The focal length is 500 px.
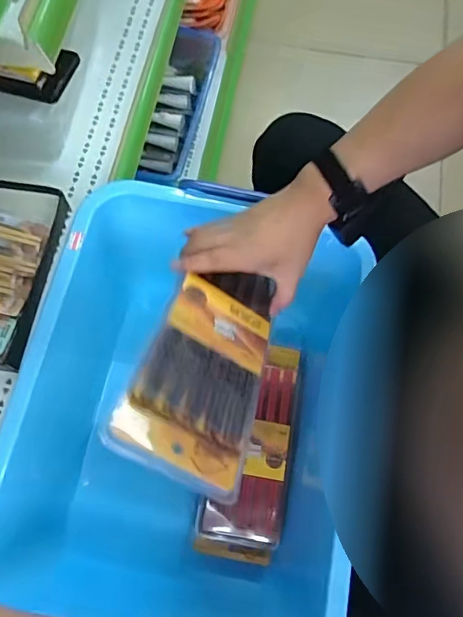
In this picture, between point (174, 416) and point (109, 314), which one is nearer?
point (174, 416)

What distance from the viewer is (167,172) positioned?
3.429ft

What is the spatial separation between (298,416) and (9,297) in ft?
1.55

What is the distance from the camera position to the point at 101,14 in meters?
0.79

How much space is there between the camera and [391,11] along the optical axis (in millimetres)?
1886

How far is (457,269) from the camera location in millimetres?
523

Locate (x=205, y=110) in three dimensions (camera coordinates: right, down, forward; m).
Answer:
(-0.056, -0.430, 1.079)

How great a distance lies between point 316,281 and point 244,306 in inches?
11.15

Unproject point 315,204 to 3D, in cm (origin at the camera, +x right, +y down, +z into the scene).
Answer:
(8.3, -10.4, 49.3)

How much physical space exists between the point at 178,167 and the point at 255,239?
1.978 ft

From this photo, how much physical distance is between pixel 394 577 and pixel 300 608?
13.38 inches

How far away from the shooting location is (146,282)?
0.81 meters

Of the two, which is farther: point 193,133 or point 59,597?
point 193,133

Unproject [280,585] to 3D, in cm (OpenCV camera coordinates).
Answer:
(7.2, 40.3, 72.3)

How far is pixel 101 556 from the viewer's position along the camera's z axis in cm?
69.0

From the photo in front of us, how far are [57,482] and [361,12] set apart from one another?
1.95 meters

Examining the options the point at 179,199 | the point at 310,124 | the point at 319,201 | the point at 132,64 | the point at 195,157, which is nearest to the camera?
the point at 319,201

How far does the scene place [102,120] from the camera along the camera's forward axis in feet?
2.39

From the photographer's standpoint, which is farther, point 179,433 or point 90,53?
point 90,53

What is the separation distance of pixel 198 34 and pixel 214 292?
0.85 m

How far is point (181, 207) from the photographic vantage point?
631mm

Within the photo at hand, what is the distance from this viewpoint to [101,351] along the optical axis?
79.9 cm

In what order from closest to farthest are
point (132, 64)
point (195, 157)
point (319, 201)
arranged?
point (319, 201), point (132, 64), point (195, 157)
